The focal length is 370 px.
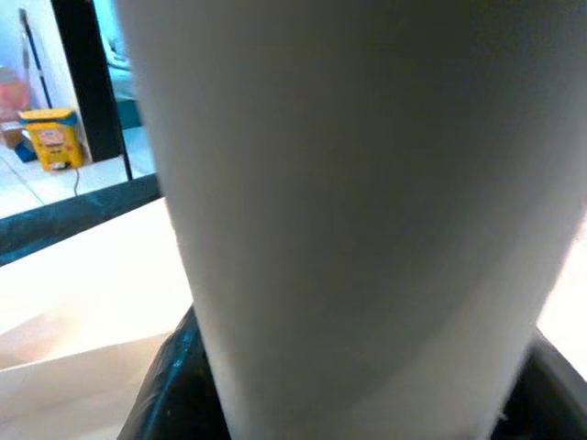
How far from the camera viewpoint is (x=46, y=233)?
0.328 meters

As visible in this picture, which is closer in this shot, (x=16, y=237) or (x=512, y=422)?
(x=512, y=422)

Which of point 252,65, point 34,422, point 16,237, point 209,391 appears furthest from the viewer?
point 16,237

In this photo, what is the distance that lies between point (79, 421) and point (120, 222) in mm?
192

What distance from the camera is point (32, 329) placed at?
204 millimetres

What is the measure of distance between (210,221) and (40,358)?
0.203 meters

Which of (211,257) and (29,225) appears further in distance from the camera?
(29,225)

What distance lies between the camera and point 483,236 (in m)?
0.044

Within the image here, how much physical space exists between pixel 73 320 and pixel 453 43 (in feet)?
0.807

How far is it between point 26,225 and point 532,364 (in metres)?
0.391

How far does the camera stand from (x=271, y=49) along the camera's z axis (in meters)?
0.036

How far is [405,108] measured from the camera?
1.43 inches

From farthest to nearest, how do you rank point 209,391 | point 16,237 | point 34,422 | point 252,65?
point 16,237 → point 34,422 → point 209,391 → point 252,65

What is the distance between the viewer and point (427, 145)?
0.124 ft

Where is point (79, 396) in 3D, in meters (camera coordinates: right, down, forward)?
(-0.103, 0.087, 0.177)

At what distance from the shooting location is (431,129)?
3.7 cm

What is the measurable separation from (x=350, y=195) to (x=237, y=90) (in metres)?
0.016

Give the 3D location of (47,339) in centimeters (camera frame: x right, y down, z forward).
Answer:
(-13.4, 6.7, 20.0)

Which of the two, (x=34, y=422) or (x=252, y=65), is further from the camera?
(x=34, y=422)

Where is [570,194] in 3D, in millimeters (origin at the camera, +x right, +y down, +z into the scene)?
(34, -3, 45)

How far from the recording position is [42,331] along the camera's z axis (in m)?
0.204

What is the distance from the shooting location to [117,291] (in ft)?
0.825
